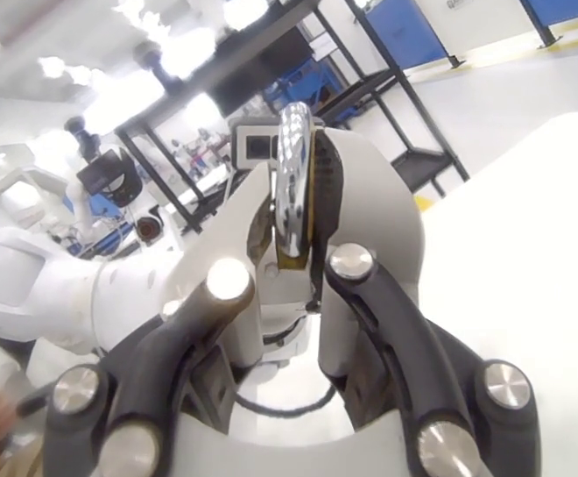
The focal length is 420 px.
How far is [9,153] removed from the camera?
5.717 m

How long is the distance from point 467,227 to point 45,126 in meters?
6.942

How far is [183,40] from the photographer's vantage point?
5640 millimetres

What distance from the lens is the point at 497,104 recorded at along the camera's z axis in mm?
2429

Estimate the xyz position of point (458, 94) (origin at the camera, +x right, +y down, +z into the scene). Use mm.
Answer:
(1315, -1103, 3077)

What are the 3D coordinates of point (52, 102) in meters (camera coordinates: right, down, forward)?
(-3.591, -2.036, 6.192)

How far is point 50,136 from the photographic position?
6100 millimetres

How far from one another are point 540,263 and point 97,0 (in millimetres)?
6285

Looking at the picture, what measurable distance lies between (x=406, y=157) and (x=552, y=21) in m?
2.004

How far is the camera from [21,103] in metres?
5.890

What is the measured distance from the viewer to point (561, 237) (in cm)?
41.7

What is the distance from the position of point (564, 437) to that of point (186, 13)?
6385 mm

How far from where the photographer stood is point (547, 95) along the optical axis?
2.084 metres

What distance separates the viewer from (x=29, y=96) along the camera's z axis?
240.21 inches

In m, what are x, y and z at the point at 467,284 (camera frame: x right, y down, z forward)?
(0.195, 0.051, 0.465)

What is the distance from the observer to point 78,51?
5681 mm

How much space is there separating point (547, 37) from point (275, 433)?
123.72 inches

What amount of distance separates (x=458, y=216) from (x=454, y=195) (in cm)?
6.6
